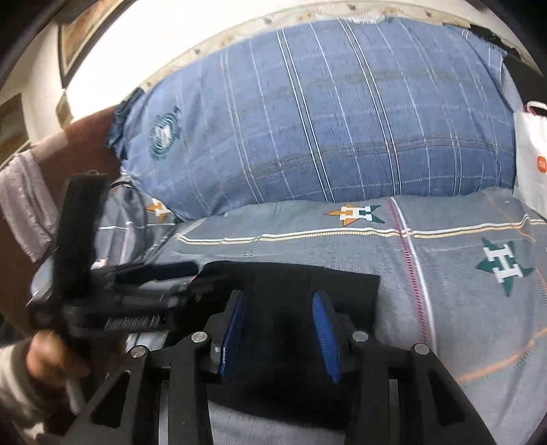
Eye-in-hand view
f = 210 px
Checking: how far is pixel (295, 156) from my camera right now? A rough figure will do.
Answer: The depth is 16in.
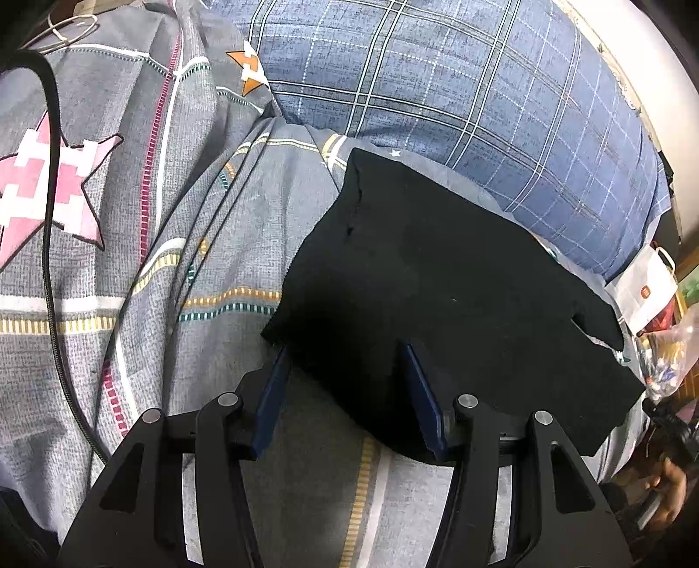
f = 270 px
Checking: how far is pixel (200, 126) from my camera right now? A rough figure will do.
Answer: The depth is 6in.
